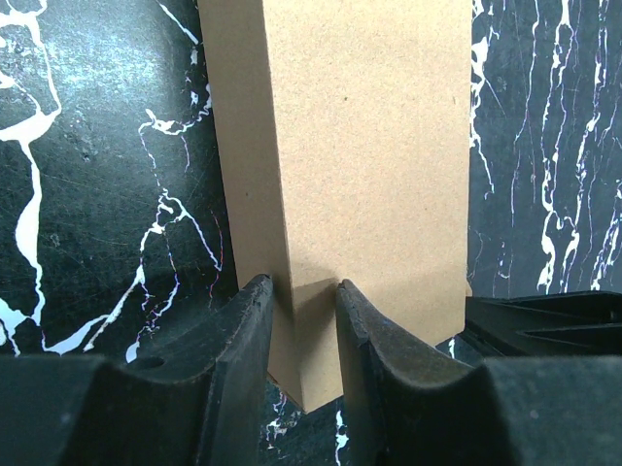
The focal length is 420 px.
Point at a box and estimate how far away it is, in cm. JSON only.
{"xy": [340, 75], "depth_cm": 13.2}
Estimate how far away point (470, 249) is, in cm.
27.8
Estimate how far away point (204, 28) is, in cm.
14.8
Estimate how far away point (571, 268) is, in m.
0.371
